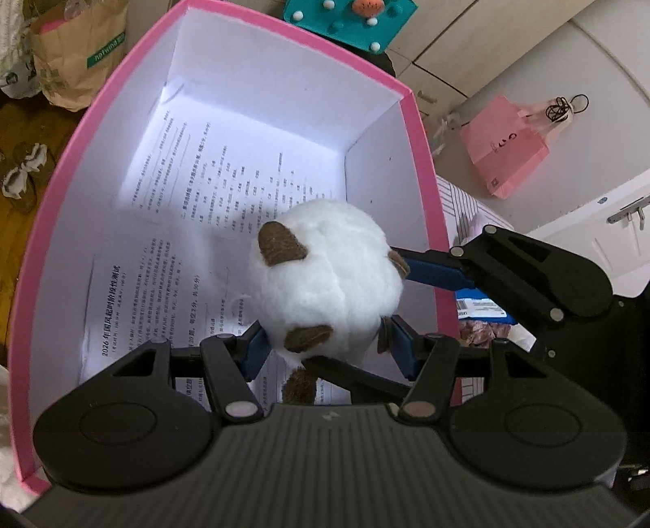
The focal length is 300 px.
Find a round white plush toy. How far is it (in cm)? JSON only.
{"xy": [325, 280], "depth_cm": 11.4}
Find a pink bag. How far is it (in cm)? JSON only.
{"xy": [508, 150], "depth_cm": 82.5}
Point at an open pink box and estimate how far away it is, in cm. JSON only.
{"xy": [419, 171], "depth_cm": 20.4}
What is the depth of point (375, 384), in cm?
10.6
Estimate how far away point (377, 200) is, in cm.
23.9
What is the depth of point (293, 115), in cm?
25.4
